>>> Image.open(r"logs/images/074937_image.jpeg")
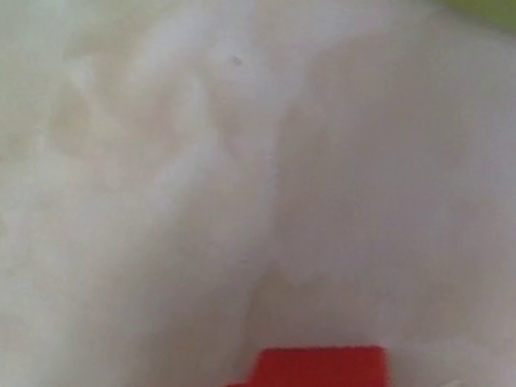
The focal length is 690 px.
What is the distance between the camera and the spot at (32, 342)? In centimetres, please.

11.0 centimetres

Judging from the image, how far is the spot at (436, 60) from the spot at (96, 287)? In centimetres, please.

6.1 centimetres

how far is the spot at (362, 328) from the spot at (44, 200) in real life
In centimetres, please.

5.2 centimetres

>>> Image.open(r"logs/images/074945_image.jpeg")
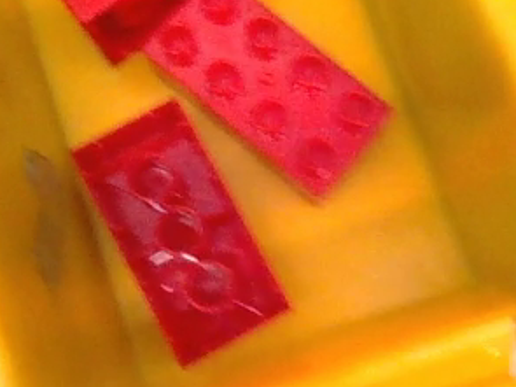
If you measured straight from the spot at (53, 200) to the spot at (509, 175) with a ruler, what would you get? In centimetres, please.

10.7 centimetres

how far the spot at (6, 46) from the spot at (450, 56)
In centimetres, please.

11.0 centimetres

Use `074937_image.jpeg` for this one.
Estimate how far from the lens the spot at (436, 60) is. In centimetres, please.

9.7 centimetres

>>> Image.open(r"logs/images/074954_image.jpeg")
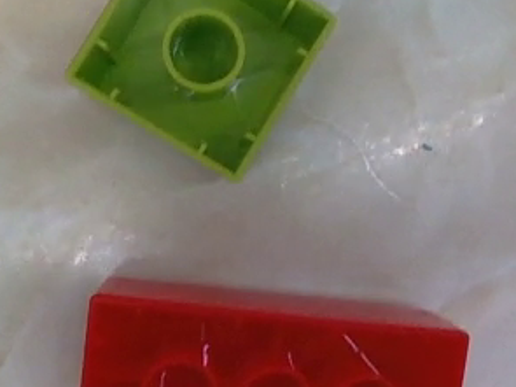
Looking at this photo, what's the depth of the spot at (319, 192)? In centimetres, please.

13.7 centimetres

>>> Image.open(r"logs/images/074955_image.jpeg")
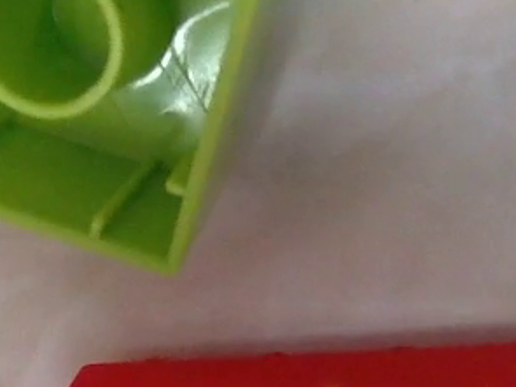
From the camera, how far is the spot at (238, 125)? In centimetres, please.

7.9 centimetres

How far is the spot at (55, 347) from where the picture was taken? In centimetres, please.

9.3 centimetres

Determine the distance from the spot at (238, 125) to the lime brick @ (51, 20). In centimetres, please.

2.2 centimetres

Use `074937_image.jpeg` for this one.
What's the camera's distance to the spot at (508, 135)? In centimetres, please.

9.7 centimetres

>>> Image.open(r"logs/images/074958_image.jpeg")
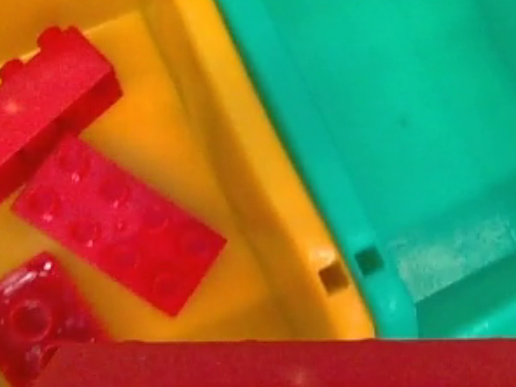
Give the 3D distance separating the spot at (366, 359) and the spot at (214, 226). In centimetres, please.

17.7 centimetres

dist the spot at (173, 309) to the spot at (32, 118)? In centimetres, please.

7.5 centimetres

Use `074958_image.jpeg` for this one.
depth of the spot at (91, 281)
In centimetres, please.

24.1 centimetres

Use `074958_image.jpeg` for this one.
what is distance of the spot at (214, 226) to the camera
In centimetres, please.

24.8 centimetres

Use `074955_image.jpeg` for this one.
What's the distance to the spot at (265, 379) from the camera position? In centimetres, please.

7.8 centimetres

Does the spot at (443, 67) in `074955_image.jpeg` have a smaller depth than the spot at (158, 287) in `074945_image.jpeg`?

yes

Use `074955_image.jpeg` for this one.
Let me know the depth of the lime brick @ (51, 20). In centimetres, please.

6.8 centimetres

